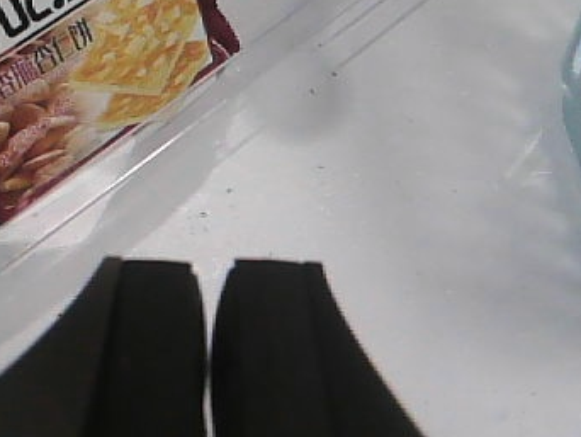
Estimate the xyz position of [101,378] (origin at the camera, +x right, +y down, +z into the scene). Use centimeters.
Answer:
(-1.9, 1.6, 8.7)

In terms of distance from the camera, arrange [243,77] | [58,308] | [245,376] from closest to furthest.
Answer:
[245,376] < [58,308] < [243,77]

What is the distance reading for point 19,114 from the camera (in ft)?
1.07

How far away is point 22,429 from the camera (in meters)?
0.08

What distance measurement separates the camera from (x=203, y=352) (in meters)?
0.10

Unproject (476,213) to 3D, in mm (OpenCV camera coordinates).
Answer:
(85, -3, 394)

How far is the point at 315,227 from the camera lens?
386 mm

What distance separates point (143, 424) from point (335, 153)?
1.075 feet

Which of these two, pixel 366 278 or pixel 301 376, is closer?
pixel 301 376

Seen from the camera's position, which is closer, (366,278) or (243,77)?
(366,278)

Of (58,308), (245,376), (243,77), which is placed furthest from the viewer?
(243,77)

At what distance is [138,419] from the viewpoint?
0.08 metres

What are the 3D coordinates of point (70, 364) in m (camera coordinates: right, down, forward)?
(-0.023, 0.015, 0.087)

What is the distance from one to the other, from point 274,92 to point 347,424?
343 mm

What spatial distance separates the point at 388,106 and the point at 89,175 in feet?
0.49

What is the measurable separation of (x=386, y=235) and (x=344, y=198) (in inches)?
1.02

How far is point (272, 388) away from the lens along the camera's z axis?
0.289 feet

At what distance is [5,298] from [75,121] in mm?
84

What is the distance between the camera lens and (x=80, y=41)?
0.33 meters

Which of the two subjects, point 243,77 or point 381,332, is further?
point 243,77

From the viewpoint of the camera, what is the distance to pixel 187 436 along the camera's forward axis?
8.1 centimetres

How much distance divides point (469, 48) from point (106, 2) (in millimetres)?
199

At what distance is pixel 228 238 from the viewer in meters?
0.38
